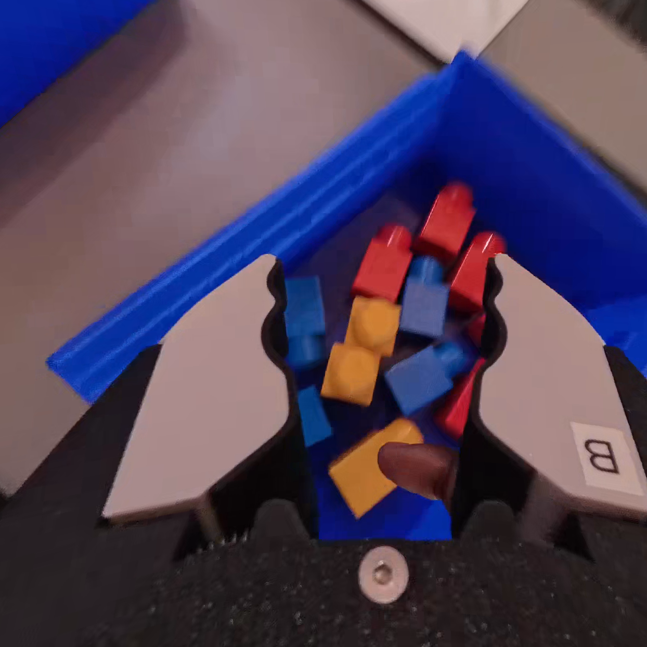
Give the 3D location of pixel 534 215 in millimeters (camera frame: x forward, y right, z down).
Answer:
(282, 158, -81)

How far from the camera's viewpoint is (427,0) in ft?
1.182

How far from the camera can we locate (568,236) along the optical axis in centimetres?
27.0

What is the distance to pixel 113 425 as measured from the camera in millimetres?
81

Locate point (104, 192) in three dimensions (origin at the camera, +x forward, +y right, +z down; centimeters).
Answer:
(32.0, -15.0, -9.6)

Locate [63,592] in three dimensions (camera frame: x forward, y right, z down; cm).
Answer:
(6.1, -3.0, 3.2)

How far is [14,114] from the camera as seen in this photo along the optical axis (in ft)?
1.067

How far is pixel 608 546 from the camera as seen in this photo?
54mm

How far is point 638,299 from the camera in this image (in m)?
0.256

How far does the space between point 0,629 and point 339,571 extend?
39 millimetres

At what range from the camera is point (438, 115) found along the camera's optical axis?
28.0cm

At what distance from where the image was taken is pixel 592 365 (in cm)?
7.8

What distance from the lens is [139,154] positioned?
32.6cm

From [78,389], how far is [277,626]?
0.682 feet
